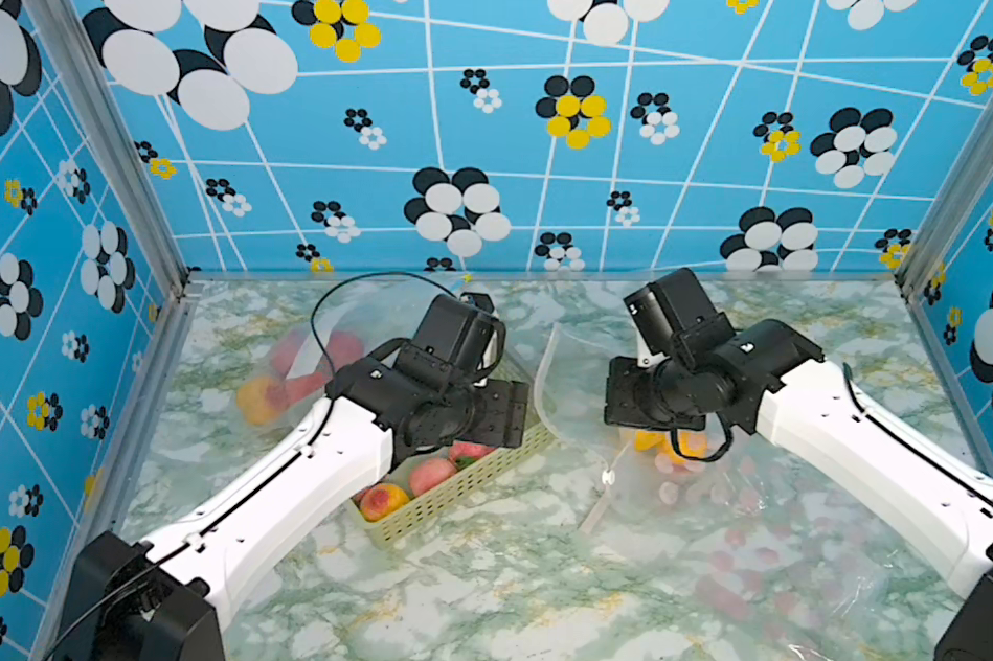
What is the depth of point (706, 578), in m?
0.917
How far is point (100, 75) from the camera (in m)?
0.987
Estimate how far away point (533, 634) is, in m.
0.880
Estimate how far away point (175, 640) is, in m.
0.418
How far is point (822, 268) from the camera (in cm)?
125.3
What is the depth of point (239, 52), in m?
0.976
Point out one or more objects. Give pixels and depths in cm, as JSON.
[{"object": "pink peach front", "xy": [427, 474], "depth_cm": 94.1}]
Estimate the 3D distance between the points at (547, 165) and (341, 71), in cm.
31.7
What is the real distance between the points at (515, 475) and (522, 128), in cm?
47.7
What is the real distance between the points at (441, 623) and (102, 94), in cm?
79.3
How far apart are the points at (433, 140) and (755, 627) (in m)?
0.751
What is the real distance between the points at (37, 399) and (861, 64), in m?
1.106
